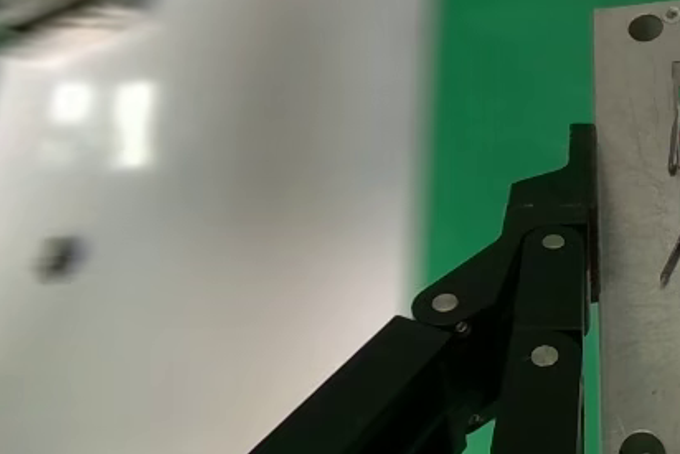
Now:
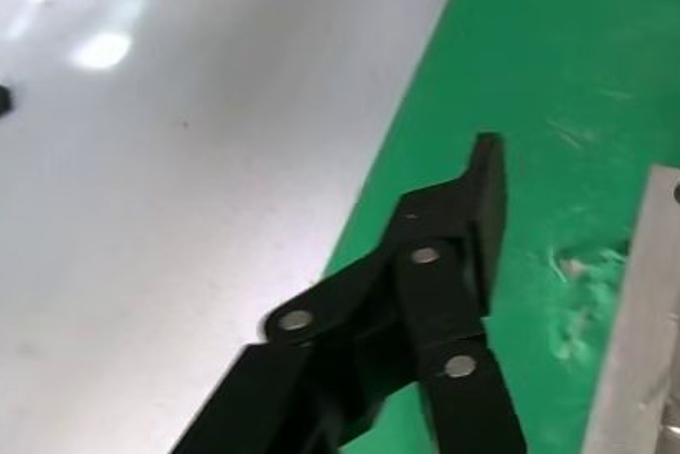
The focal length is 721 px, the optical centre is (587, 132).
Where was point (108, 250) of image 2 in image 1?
[209, 353]
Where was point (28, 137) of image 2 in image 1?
[101, 275]
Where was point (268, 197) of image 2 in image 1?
[330, 265]
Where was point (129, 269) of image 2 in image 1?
[235, 365]
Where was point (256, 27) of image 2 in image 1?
[261, 110]
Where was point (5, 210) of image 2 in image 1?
[108, 344]
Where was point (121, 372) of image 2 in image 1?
out of view
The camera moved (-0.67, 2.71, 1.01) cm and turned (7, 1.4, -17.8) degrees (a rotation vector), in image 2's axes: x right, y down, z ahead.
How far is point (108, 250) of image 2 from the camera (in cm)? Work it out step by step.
In image 1: (209, 353)
Lens distortion: small
Without the rotation = (209, 353) rotated by (-7, -1.4, 17.8) degrees = (106, 318)
Disparity in y = 318 - 250 = 68 px
Pixels from centre = 318 - 132 = 186 px
Depth = (focal length * move down - pixels from centre * move ahead) / disparity = (721 * 2.71 - 186 * 1.01) / 68 = (1953.91 - 187.86) / 68 = 1766.05 / 68 = 26.0 cm
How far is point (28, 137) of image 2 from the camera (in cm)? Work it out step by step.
In image 1: (101, 275)
Lens distortion: too large to triangulate
Depth by eye ≈ 28.6 cm
